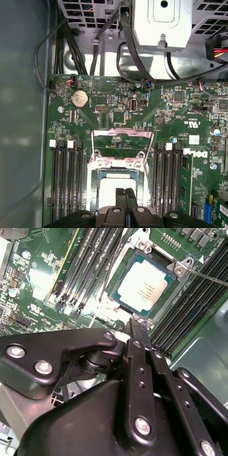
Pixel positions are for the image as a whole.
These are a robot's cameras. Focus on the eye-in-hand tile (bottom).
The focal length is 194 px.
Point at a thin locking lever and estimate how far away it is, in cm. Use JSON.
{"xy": [210, 277], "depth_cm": 16.2}
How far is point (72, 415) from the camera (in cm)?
6.2
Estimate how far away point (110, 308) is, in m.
0.22
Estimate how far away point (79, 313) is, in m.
0.23
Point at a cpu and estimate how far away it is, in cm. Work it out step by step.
Position in the image: (143, 285)
Endpoints: (130, 306), (156, 266)
Apparent size = sqrt((156 - 130)^2 + (306 - 266)^2) = 48 px
Real size ≈ 4.8 cm
Depth = focal length * real size / apparent size = 194 * 4.8 / 48 = 19.4 cm
